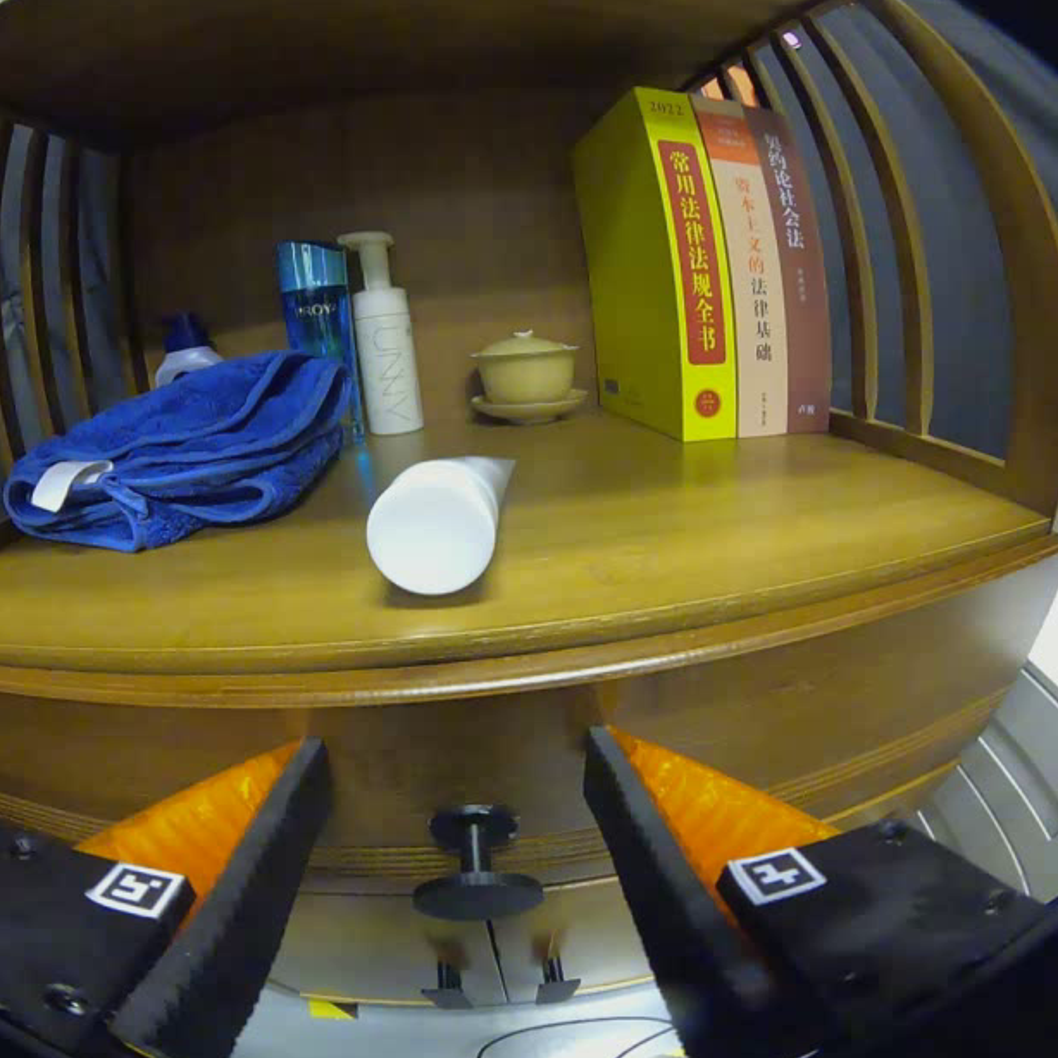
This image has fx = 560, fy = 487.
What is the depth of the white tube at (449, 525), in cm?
16.7
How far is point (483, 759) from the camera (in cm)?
15.1
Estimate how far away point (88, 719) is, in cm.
15.0
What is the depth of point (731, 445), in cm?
32.1
